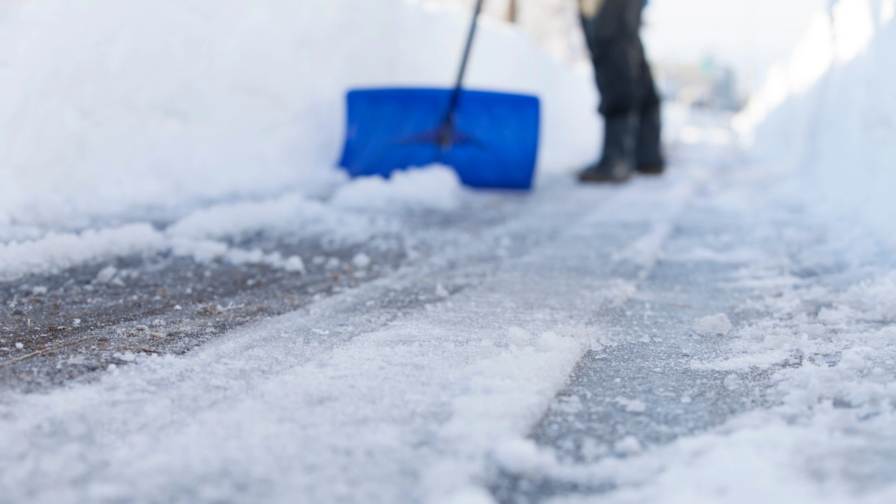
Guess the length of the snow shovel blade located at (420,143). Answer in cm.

61.1 cm

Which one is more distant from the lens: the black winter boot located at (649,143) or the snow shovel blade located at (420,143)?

The black winter boot

